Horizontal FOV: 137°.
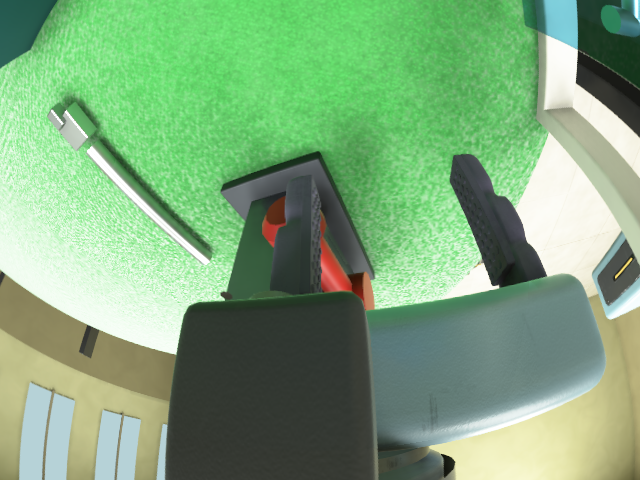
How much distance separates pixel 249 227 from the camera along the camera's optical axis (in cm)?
19.7

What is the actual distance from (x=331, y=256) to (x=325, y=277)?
1.4cm

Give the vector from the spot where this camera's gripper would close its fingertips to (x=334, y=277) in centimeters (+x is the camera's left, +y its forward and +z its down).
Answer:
(-1.0, 5.0, 4.7)

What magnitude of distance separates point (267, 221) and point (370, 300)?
11.4 centimetres

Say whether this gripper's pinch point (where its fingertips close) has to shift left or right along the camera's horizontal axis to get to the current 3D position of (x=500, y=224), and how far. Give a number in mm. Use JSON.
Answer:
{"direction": "right", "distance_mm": 61}

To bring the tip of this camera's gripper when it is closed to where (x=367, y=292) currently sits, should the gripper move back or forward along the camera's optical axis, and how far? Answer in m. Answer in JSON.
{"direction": "forward", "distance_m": 0.082}

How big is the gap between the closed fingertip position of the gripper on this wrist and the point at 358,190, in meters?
0.106

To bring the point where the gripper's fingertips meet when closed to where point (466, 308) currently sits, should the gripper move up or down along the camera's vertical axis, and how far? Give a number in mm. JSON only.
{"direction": "down", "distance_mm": 38}

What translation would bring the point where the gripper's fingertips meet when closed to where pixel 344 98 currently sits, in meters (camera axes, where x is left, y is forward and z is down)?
(-0.016, 0.036, -0.066)

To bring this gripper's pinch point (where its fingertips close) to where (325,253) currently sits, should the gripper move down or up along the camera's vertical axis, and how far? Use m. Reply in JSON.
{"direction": "down", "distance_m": 0.031}

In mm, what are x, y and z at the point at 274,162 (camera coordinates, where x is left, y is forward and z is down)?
(35, 197, -59)

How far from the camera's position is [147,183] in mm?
215

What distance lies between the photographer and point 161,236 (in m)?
0.281

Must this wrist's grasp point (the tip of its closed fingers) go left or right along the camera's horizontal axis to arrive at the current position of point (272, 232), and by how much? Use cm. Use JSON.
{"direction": "left", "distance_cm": 2.2}

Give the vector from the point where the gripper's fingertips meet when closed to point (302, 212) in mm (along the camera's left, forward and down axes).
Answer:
(5, -19, 13)

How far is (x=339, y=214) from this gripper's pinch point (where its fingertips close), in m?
0.110

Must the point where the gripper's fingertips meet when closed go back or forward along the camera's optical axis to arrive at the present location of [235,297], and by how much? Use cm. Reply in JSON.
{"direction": "forward", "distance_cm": 4.4}

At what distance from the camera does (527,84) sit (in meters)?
0.122

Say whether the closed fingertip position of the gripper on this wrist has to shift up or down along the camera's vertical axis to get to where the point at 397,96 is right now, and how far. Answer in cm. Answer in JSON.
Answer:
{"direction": "up", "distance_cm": 6.8}
